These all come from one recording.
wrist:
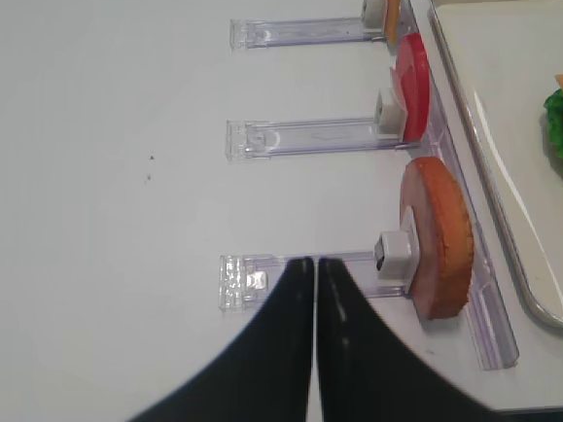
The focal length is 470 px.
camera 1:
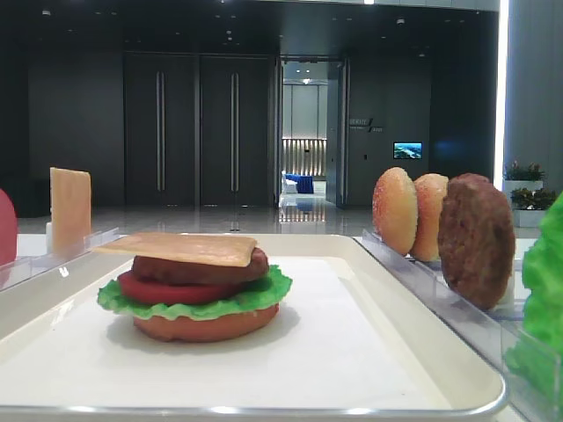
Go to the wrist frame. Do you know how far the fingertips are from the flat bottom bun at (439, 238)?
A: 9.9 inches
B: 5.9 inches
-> B
